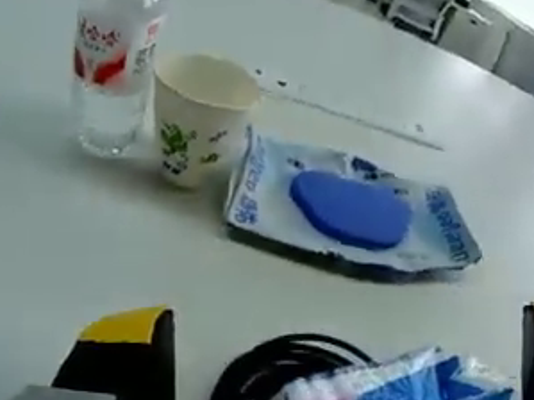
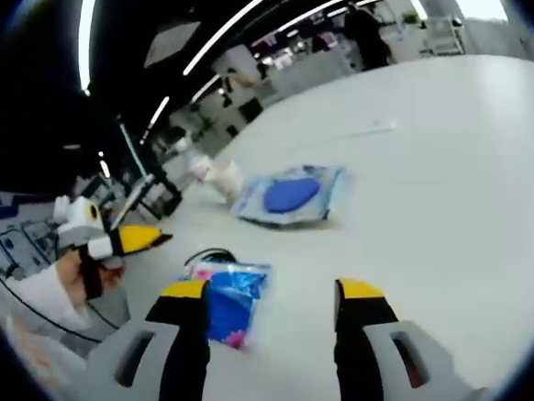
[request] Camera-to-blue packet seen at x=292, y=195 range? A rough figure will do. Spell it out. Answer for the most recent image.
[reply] Thirty-one centimetres.
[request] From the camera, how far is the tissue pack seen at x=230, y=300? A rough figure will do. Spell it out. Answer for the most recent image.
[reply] Twenty centimetres.
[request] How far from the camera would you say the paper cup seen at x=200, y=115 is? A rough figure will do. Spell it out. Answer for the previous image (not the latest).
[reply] Twenty-two centimetres.
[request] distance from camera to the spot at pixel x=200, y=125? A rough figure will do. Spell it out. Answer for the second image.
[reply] Three hundred ninety-five centimetres.
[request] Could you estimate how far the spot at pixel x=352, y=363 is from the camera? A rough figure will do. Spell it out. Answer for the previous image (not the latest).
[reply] Twenty-one centimetres.
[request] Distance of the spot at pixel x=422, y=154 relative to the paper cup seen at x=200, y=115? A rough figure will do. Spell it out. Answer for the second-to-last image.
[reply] Thirty-one centimetres.
